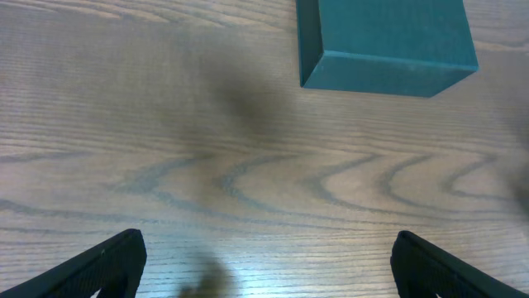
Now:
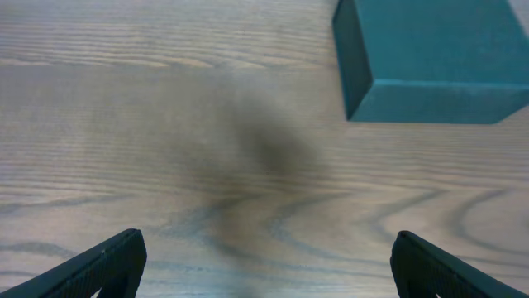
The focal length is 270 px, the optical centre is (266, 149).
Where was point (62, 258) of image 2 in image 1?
[15, 213]
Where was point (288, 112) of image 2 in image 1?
[244, 76]
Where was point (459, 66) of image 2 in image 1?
[403, 42]
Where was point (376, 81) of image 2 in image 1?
[326, 52]
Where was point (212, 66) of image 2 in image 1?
[168, 22]
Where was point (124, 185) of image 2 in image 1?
[76, 142]
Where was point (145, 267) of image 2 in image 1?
[102, 220]
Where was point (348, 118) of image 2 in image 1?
[301, 84]
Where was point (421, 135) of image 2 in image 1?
[367, 104]
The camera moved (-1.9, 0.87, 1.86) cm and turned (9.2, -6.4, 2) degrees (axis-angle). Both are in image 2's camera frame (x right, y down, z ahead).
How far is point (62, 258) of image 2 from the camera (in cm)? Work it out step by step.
In image 1: (15, 213)
Lens distortion: small
With the camera's turn undone = (15, 213) rotated by (-9.2, 6.4, -2) degrees = (58, 261)
Shift in x = 58 - 62 = -4 px, too small to triangulate
Depth by eye ≈ 26.6 cm
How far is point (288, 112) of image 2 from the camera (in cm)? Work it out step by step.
In image 1: (244, 76)
Lens distortion: small
With the camera's turn undone = (244, 76) rotated by (-9.2, 6.4, -2) degrees = (273, 121)
Shift in x = 273 - 288 = -15 px
Pixels from centre = 273 - 266 = 7 px
Depth = (focal length · move right - pixels from centre · move ahead) / shift = (270 · (-1.9) - 7 · 1.86) / (-15) = (-513 - 13.02) / (-15) = -526.02 / (-15) = 35.1 cm
